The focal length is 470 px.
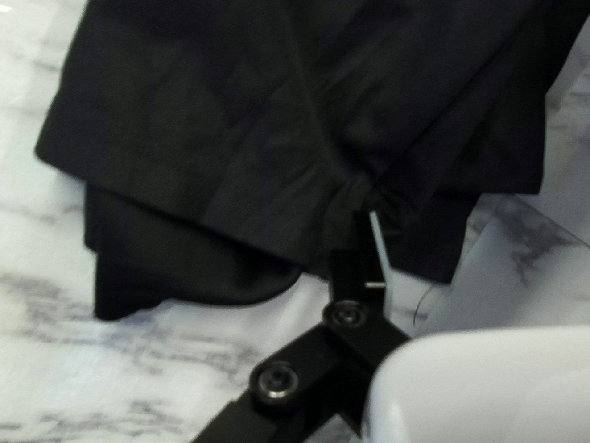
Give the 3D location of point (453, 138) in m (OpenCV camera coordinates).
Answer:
(0.085, -0.044, 0.250)

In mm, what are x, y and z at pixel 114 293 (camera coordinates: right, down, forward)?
(-83, 33, 219)

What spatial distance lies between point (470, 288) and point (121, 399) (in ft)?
0.81

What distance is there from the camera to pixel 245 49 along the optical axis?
19.9cm

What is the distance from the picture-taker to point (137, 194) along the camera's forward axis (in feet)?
0.65

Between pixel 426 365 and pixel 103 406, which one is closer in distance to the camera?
pixel 426 365

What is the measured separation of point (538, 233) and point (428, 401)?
31.9 centimetres

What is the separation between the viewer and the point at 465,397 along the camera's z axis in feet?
0.23

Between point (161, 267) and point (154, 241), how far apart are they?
0.040 feet

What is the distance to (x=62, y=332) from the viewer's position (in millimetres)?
264

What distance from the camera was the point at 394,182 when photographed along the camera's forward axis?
27.1 centimetres

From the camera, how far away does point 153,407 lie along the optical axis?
0.30m

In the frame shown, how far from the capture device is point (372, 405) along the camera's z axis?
73mm

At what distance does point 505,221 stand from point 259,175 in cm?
20.7

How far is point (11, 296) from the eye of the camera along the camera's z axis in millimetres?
251

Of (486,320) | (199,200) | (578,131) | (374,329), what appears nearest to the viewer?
(374,329)

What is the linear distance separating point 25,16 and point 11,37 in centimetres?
1.2

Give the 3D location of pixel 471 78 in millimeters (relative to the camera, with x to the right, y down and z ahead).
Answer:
(92, -75, 243)

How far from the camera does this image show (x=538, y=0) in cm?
23.5

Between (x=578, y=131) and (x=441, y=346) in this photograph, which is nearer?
(x=441, y=346)

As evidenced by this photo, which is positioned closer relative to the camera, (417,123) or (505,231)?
(417,123)

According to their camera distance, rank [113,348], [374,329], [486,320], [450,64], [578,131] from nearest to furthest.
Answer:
[374,329], [450,64], [113,348], [578,131], [486,320]

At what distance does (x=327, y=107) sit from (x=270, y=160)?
62mm
